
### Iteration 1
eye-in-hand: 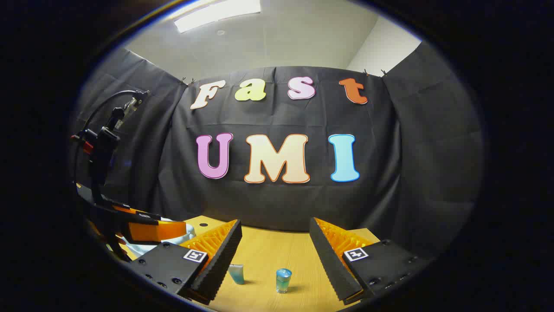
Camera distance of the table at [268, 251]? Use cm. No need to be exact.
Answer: It's roughly 49 cm from the lens.
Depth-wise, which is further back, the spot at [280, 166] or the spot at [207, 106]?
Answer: The spot at [207, 106] is the more distant one.
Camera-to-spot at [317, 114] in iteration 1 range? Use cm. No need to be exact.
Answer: Approximately 79 cm.

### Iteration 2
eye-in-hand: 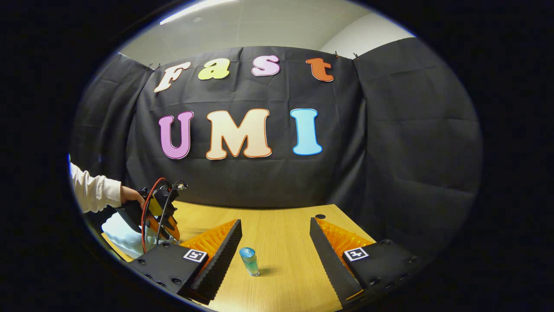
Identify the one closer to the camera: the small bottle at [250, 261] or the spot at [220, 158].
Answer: the small bottle at [250, 261]
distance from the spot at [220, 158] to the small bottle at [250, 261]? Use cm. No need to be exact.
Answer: Just about 59 cm.
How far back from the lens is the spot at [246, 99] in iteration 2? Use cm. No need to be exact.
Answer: I'd say 73 cm.

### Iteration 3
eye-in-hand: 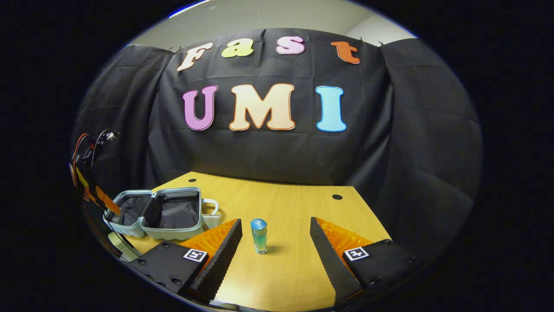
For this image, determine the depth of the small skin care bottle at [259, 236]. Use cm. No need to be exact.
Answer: Estimated at 28 cm.
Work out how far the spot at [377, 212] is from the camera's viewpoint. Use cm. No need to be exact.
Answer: I'd estimate 75 cm.
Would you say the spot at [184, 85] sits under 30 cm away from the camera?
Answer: no
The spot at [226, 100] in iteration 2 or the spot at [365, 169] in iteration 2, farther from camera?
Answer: the spot at [365, 169] in iteration 2
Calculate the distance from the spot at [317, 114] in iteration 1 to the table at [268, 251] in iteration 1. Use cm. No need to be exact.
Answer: I'd say 89 cm.

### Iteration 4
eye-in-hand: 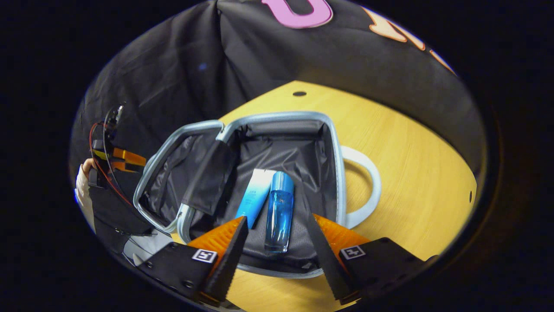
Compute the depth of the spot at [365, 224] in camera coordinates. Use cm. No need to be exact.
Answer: Roughly 18 cm from the viewpoint.

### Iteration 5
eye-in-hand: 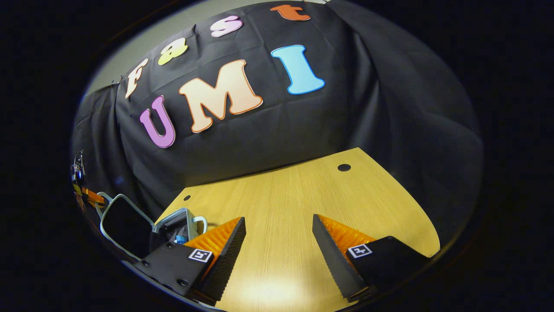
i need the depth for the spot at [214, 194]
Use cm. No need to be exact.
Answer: Depth: 61 cm.
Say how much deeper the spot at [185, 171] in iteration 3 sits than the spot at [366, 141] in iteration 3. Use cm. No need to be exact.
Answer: By about 13 cm.
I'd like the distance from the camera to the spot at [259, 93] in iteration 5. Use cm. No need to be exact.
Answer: 52 cm or so.
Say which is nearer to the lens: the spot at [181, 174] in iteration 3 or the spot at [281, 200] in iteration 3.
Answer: the spot at [281, 200] in iteration 3
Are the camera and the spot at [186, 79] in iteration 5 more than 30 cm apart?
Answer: yes
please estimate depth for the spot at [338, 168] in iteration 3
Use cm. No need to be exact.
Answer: It's roughly 74 cm from the lens.
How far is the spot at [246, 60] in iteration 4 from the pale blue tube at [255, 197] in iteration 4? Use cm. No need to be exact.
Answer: roughly 74 cm
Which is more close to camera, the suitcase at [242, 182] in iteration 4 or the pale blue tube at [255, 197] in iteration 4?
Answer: It looks like the pale blue tube is nearer.
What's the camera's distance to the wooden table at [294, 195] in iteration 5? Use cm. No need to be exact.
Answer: The depth is 48 cm.
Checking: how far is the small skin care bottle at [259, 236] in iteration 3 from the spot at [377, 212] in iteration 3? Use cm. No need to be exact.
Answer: roughly 93 cm
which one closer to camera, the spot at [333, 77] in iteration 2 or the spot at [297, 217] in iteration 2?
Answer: Should be the spot at [297, 217] in iteration 2.
